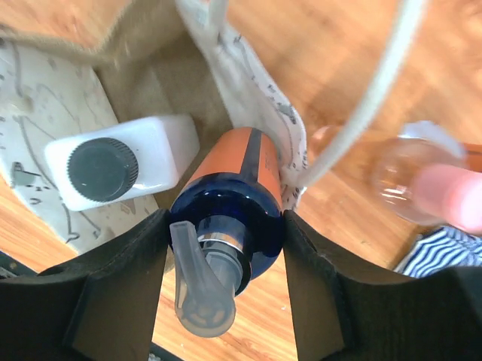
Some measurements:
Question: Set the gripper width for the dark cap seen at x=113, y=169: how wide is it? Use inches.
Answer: 1.4

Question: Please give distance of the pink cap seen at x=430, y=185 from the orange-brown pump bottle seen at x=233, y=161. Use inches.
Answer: 4.3

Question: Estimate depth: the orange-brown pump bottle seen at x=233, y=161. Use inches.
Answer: 6.6

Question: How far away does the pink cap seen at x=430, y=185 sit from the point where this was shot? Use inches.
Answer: 6.3

